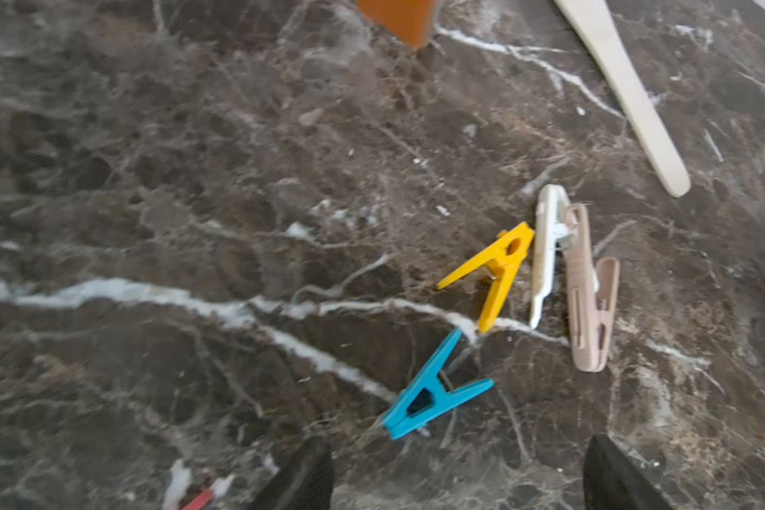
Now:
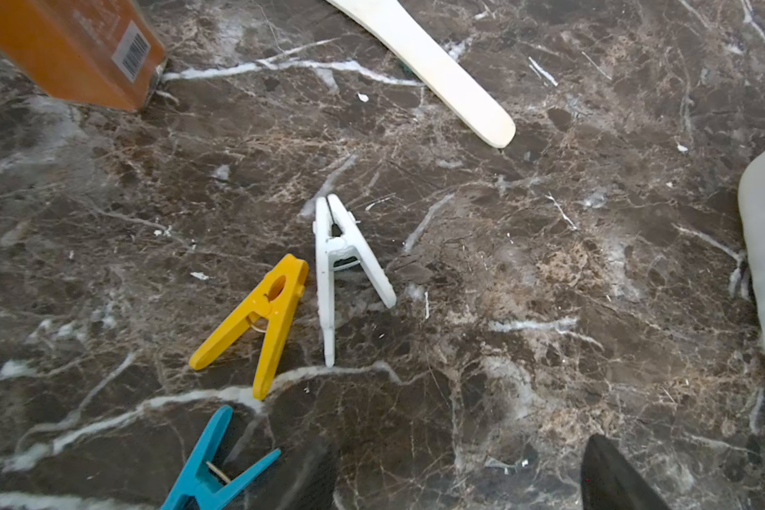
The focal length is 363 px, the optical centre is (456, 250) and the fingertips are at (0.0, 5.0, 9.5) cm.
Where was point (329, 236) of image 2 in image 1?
[556, 220]
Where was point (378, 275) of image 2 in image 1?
[590, 269]
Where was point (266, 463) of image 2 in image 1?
[483, 389]
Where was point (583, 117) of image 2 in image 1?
[736, 196]
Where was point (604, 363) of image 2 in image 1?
[723, 407]
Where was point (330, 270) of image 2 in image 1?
[553, 249]
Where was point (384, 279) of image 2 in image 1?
[593, 274]
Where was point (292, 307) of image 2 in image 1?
[518, 267]
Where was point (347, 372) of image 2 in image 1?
[539, 336]
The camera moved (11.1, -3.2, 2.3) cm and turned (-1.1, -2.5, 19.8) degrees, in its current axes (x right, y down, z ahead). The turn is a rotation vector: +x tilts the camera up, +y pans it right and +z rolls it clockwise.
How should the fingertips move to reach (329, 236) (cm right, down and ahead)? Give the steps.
Match in image 1: (556, 220)
Lens distortion: small
With the camera's turn undone = (556, 220) rotated by (1.1, 2.5, -19.8) degrees = (556, 177)
Shift in x = 556 − 329 = 227 px
Pixels from centre = 556 − 456 = 100 px
Depth = (focal length × move right − pixels from centre × move ahead) / shift = (363 × 11.1 − 100 × 2.3) / 227 = (4029.3 − 230) / 227 = 3799.3 / 227 = 16.7 cm
Right of the camera = (x − centre x) × depth / focal length = (329 − 456) × 16.7 / 363 = -5.8 cm
Down from the camera = (y − centre y) × depth / focal length = (236 − 250) × 16.7 / 363 = -0.6 cm
Offset = (right, down, depth) − fingertips = (-5.8, -0.6, 16.7) − (0.0, 5.0, 9.5) = (-5.8, -5.6, 7.2) cm
Between the fingers? no
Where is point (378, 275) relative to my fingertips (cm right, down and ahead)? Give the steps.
Match in image 1: (590, 269)
Lens distortion: small
With the camera's turn undone = (590, 269) rotated by (1.1, 2.5, -19.8) degrees = (605, 212)
Shift in x = 605 − 378 = 227 px
Pixels from centre = 605 − 456 = 149 px
Depth = (focal length × move right − pixels from centre × move ahead) / shift = (363 × 11.1 − 149 × 2.3) / 227 = (4029.3 − 342.7) / 227 = 3686.6 / 227 = 16.2 cm
Right of the camera = (x − centre x) × depth / focal length = (378 − 456) × 16.2 / 363 = -3.5 cm
Down from the camera = (y − centre y) × depth / focal length = (275 − 250) × 16.2 / 363 = 1.1 cm
Offset = (right, down, depth) − fingertips = (-3.5, 1.1, 16.2) − (0.0, 5.0, 9.5) = (-3.5, -3.9, 6.7) cm
Between the fingers? no
